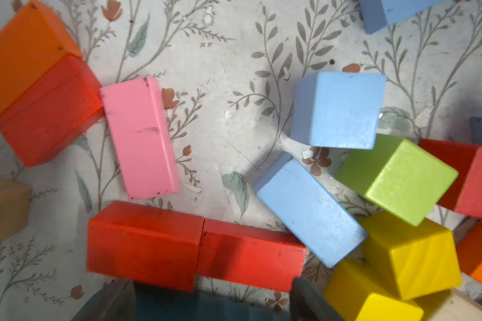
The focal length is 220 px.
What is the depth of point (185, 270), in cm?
11.3
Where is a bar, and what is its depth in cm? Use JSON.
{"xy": [310, 212], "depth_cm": 11.6}
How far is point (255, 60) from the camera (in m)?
0.115
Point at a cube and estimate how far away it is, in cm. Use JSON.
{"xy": [337, 110], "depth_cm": 9.8}
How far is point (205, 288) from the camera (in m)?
0.144
